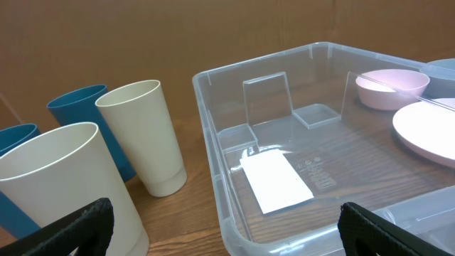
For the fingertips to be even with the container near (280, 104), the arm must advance 37 centimeters.
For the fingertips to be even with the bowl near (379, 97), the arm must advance 24 centimeters.
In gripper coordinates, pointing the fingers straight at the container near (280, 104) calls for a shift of 11 centimeters right and 9 centimeters down.
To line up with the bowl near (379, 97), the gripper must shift right.
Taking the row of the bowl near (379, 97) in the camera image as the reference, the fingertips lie below it.
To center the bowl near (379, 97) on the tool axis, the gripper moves 22 centimeters right and 3 centimeters down.
